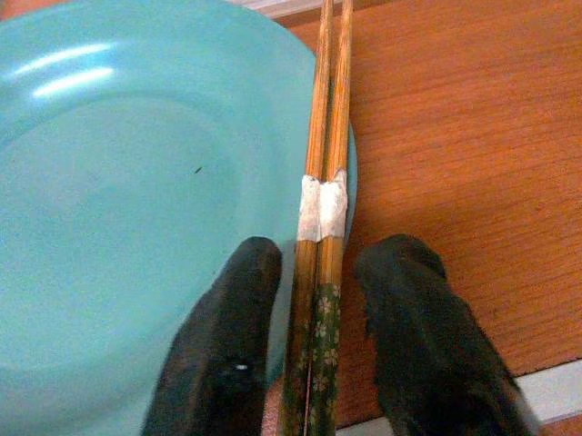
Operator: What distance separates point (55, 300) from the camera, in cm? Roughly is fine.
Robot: About 13 centimeters
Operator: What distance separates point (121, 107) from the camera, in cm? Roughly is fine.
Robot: About 18 centimeters
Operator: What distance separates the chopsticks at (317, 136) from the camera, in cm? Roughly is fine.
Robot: About 12 centimeters
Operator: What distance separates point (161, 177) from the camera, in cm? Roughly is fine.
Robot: About 16 centimeters
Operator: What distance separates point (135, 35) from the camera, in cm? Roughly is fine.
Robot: About 18 centimeters
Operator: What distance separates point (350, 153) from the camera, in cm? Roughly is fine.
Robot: About 13 centimeters
